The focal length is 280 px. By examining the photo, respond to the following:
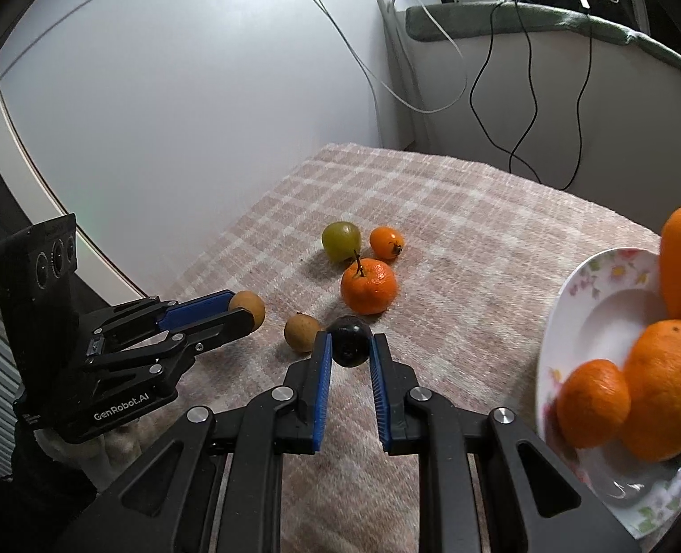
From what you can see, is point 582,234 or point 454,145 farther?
point 454,145

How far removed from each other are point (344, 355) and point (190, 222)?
0.298 metres

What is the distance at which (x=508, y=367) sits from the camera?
13.2cm

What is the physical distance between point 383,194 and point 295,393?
0.229 metres

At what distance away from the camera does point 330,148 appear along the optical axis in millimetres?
377

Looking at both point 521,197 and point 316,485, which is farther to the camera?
point 521,197

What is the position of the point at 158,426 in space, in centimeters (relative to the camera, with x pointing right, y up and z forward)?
(-15.6, -12.9, 17.2)

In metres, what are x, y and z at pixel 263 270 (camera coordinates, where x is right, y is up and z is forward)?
(-0.072, 0.005, 0.253)

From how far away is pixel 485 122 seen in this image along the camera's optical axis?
411 mm

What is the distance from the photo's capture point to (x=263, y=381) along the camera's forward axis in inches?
7.01

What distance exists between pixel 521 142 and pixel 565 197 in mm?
287

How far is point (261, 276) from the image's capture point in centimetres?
24.9

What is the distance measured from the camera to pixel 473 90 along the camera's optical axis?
378mm

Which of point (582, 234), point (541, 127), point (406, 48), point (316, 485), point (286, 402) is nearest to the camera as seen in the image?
point (286, 402)

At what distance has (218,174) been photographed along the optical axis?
1.059 feet

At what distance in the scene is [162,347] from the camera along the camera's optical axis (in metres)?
0.120

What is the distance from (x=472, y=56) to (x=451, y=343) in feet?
1.597

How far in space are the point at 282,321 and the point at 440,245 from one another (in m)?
0.137

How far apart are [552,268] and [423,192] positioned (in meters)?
0.142

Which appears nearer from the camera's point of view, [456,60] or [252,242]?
[252,242]

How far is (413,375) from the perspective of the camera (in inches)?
3.60

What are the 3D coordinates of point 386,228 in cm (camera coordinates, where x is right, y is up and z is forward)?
(3.6, 3.8, 21.2)

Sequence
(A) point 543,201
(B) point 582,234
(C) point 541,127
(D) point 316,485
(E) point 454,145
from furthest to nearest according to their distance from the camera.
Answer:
(E) point 454,145
(C) point 541,127
(A) point 543,201
(B) point 582,234
(D) point 316,485
